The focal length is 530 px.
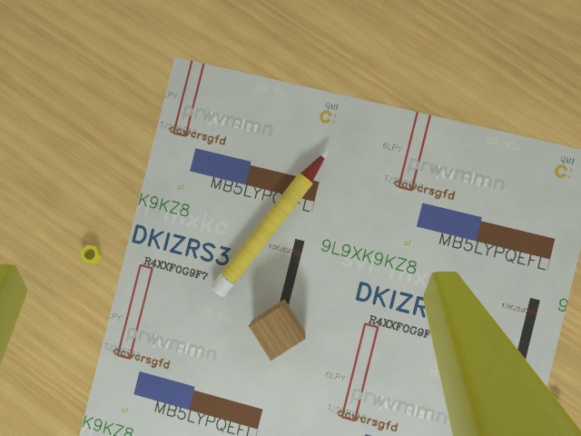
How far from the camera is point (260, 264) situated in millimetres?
393

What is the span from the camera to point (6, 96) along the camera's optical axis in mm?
403

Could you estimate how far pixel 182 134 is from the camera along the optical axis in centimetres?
39.7

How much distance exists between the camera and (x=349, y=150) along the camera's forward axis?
393 mm

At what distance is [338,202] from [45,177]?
0.222 meters

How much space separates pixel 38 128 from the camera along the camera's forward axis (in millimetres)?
401

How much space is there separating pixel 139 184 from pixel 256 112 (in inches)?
4.07

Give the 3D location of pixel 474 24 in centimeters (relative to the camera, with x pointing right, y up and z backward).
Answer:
(13.3, 14.0, -39.4)

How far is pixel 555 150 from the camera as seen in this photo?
1.277ft

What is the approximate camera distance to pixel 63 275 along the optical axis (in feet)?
1.304

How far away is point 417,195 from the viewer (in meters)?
0.391

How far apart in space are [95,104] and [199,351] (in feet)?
0.660

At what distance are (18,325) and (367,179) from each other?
11.19 inches

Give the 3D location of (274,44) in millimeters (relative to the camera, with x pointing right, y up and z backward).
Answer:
(-12, 129, -398)
